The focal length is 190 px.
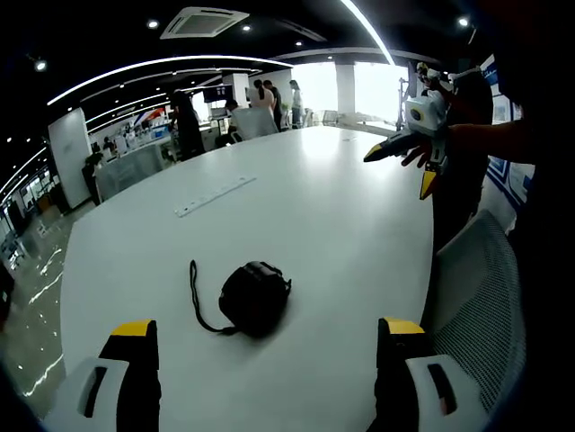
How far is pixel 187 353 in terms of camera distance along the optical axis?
19.8cm

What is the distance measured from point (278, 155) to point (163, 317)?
798 mm

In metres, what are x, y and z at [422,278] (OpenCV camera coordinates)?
(0.264, 0.093, 0.261)

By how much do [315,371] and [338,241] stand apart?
0.244 m

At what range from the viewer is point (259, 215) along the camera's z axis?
1.480 feet

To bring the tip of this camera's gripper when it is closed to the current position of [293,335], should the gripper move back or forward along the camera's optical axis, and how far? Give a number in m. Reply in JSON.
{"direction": "forward", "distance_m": 0.106}

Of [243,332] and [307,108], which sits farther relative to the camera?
[307,108]

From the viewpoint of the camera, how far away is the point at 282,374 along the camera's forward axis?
0.586 ft

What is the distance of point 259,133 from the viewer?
60.56 inches

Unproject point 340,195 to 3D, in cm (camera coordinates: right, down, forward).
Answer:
(17.7, -8.7, 50.8)

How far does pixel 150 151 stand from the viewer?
0.944 m

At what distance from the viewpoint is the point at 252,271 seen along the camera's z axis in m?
0.211

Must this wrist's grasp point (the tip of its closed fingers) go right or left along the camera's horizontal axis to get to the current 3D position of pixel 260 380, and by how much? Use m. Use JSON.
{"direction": "left", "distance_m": 0.023}

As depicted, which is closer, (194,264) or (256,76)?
(194,264)

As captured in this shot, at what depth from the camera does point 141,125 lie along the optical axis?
4.060 m

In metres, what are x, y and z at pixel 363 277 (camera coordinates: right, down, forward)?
(0.144, 0.084, 0.286)

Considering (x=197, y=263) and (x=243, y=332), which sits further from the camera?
(x=197, y=263)

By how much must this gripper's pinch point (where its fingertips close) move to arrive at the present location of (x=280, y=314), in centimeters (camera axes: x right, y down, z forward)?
(0.2, 6.4, 13.4)

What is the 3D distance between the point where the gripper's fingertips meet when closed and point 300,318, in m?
0.146

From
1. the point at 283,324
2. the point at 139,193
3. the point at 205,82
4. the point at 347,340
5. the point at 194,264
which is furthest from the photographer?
the point at 205,82

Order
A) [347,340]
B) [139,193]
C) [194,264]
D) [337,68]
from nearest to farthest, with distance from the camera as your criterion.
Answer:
1. [347,340]
2. [194,264]
3. [139,193]
4. [337,68]

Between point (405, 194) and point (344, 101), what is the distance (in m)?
4.883

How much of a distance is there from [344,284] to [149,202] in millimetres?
662

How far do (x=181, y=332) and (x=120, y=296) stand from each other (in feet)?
0.565

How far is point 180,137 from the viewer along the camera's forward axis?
2609 millimetres

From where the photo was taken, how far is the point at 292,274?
0.305 metres

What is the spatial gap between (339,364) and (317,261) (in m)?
0.180
